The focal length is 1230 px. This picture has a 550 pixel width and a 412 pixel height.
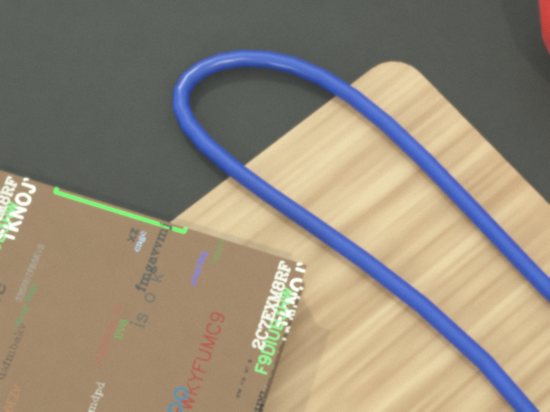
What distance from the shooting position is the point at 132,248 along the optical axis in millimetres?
364

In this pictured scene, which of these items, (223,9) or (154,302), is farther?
(223,9)

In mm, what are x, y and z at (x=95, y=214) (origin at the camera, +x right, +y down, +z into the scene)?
(-54, 2, 368)

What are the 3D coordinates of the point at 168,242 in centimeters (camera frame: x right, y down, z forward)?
(-3.2, 1.1, 36.5)

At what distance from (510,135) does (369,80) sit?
0.162 ft

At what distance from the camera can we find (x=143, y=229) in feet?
1.20

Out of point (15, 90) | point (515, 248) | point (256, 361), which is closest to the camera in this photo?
point (256, 361)

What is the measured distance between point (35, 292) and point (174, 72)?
0.301 feet

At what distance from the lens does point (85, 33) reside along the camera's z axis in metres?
0.41

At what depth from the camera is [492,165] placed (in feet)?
1.29

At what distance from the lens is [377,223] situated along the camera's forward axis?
387mm

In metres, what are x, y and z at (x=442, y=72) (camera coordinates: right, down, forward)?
(0.055, -0.044, 0.407)

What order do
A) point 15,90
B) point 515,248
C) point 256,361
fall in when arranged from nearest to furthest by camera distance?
point 256,361
point 515,248
point 15,90

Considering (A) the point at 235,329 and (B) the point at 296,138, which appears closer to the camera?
(A) the point at 235,329

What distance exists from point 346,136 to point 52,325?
113 millimetres

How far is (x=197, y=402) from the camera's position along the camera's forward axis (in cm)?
34.7

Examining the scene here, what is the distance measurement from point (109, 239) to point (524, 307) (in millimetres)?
128

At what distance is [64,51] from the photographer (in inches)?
16.10

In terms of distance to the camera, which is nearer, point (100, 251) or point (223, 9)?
point (100, 251)

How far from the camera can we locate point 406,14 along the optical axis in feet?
1.36

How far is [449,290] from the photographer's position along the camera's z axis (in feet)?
1.24

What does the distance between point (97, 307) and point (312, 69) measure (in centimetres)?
10.7

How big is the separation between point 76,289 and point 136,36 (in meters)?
0.10
